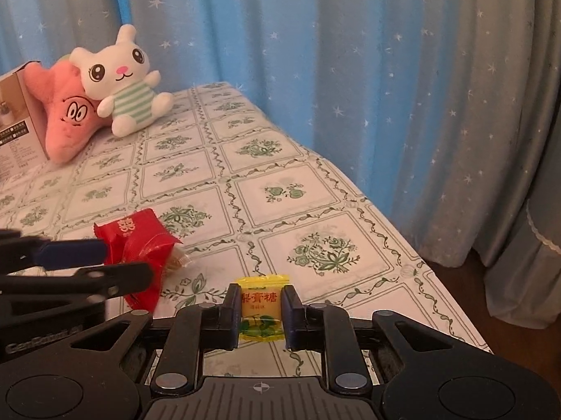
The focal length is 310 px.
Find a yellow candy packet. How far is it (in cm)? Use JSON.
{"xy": [262, 311], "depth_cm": 13.0}
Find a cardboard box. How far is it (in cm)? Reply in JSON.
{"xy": [7, 123], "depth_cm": 38.6}
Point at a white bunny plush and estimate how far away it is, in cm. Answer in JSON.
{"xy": [124, 82], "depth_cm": 41.5}
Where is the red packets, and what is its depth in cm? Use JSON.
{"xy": [139, 242], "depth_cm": 20.8}
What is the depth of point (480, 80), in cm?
63.6
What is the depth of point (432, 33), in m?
0.606
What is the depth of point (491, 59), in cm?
57.7
